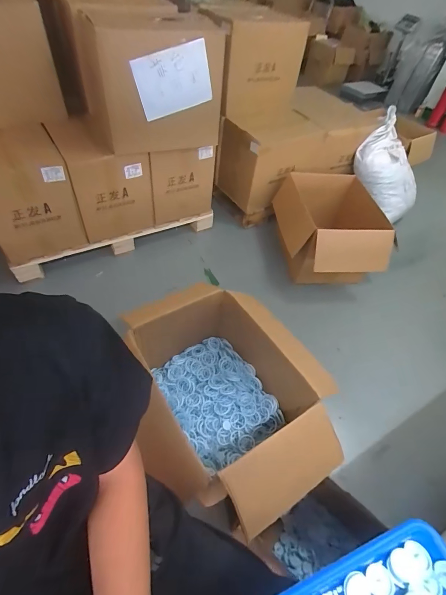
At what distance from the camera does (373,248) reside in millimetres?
1472

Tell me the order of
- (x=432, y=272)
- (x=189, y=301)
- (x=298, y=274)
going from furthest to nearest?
(x=432, y=272)
(x=298, y=274)
(x=189, y=301)

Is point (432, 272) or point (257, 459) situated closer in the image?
point (257, 459)

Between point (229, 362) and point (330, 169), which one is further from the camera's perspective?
point (330, 169)

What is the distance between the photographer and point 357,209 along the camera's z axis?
5.868 feet

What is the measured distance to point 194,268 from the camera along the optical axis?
5.941ft

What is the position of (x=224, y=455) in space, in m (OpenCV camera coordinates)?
(0.005, 0.531, 1.041)

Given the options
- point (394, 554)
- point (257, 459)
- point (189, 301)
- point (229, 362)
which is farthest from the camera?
point (229, 362)

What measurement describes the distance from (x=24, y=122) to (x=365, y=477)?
2.09 meters

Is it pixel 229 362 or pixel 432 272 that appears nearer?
pixel 229 362

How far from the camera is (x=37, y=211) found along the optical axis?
142.4 centimetres

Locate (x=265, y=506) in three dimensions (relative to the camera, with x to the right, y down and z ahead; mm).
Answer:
(99, 489, 726)

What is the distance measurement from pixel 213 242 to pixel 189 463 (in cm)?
136.7

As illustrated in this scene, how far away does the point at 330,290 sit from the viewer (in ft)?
5.99

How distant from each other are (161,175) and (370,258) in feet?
3.63

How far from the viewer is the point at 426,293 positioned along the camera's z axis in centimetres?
178.7

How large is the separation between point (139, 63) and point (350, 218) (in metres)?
1.30

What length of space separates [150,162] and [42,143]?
1.537ft

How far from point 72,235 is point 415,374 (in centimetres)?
203.2

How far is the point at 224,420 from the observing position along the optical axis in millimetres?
1086

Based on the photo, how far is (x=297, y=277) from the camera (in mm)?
1648

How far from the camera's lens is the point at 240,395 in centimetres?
113.2

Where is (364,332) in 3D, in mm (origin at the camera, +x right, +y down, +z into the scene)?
(879, 216, 1925)
